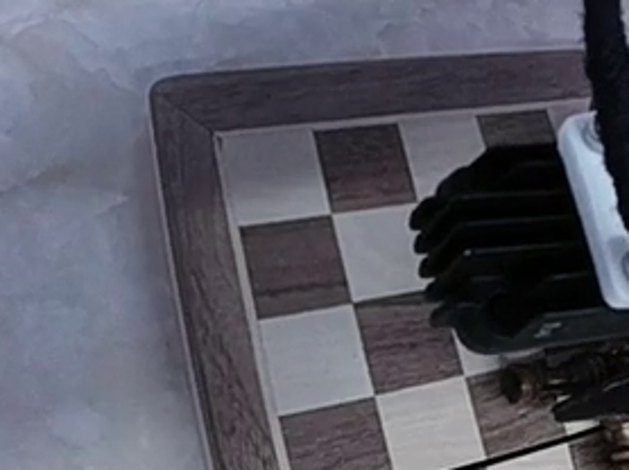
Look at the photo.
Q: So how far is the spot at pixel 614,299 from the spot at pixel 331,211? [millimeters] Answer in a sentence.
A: The actual distance between the spot at pixel 614,299 and the spot at pixel 331,211 is close to 143 mm.
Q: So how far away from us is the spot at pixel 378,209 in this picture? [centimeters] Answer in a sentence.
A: Looking through the camera, the spot at pixel 378,209 is about 26.3 cm away.
